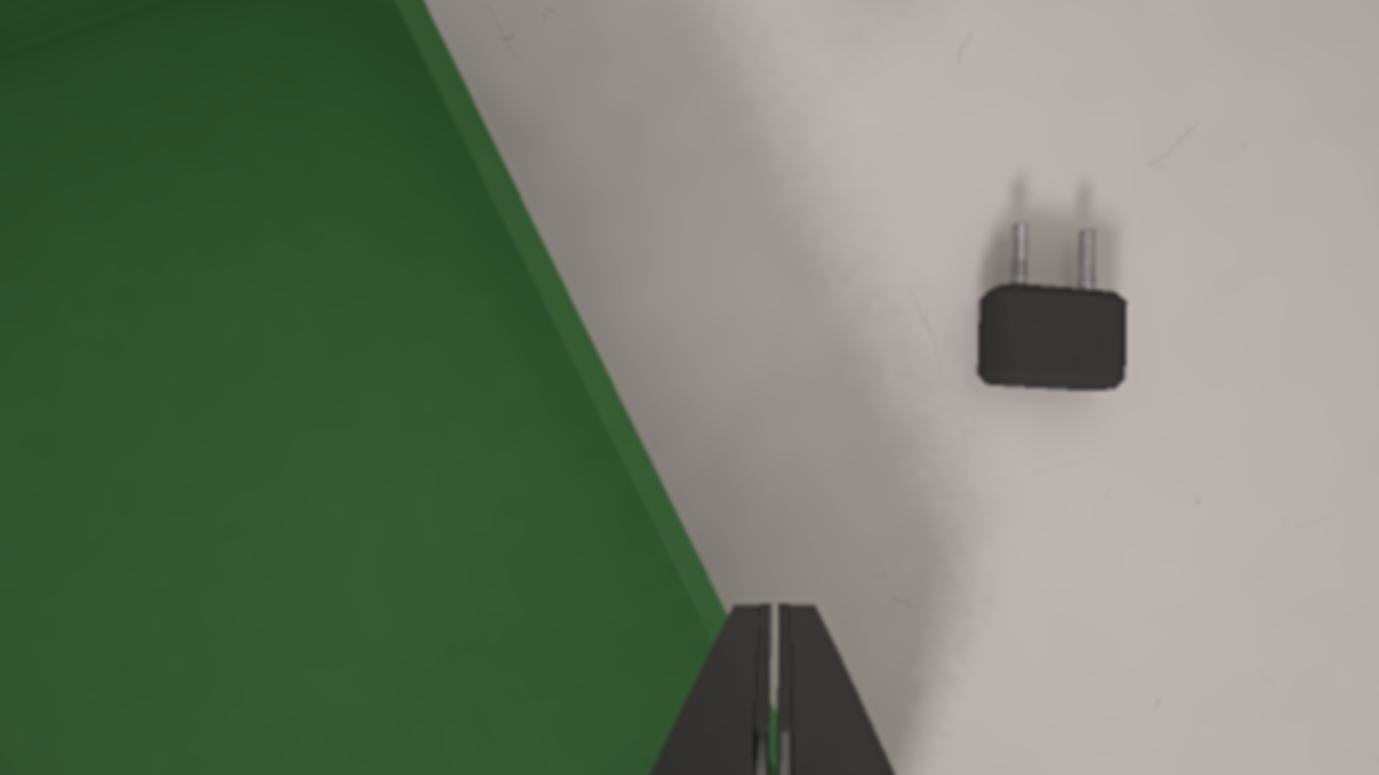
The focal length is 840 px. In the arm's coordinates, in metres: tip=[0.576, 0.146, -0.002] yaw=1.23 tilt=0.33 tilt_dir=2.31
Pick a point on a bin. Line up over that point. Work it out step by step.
Bin: pixel (293, 399)
Spot straight below the gripper: (714, 543)
Error right in the picture ≈ -0.097 m
Error up in the picture ≈ 0.035 m
Picture right, in the arm's axes = (cos(yaw), sin(yaw)) = (cos(1.23), sin(1.23)) = (0.334, 0.942)
Picture up, in the arm's axes = (-sin(yaw), cos(yaw)) = (-0.942, 0.334)
Move = error right × picture right + error up × picture up = -0.097 × (0.334, 0.942) + 0.035 × (-0.942, 0.334) = (-0.065, -0.080) m
Target = tip + move = (0.576, 0.146) + (-0.065, -0.080) = (0.511, 0.066) m
Length of the move = √((-0.065)² + (-0.080)²) = 0.103 m
Lined up before the move (within 0.02 m)? 0.103 ≥ 0.02, so no
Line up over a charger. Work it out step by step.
Charger: pixel (1053, 327)
Spot straight below the gripper: (714, 543)
Error right in the picture ≈ 0.082 m
Error up in the picture ≈ 0.054 m
Picture right, in the arm's axes = (cos(yaw), sin(yaw)) = (cos(1.23), sin(1.23)) = (0.334, 0.942)
Picture up, in the arm's axes = (-sin(yaw), cos(yaw)) = (-0.942, 0.334)
Move = error right × picture right + error up × picture up = 0.082 × (0.334, 0.942) + 0.054 × (-0.942, 0.334) = (-0.023, 0.095) m
Target = tip + move = (0.576, 0.146) + (-0.023, 0.095) = (0.553, 0.241) m
Length of the move = √((-0.023)² + 0.095²) = 0.098 m
Lined up before the move (within 0.02 m)? 0.098 ≥ 0.02, so no
